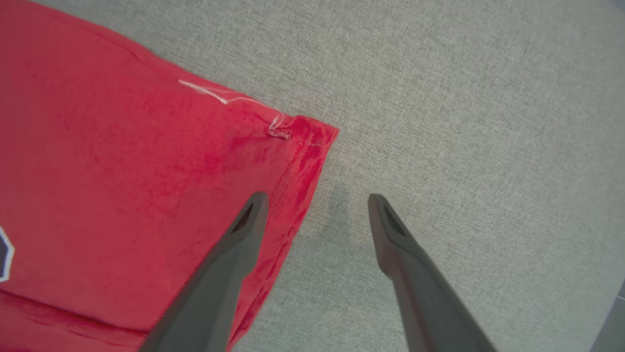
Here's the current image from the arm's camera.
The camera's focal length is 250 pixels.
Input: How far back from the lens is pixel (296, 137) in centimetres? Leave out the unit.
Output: 14.4
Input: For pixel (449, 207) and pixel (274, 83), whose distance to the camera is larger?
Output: pixel (449, 207)
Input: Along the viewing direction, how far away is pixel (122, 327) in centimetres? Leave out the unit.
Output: 15.0
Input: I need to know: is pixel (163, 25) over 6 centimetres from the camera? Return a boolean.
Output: true
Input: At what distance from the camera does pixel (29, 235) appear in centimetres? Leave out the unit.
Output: 13.7
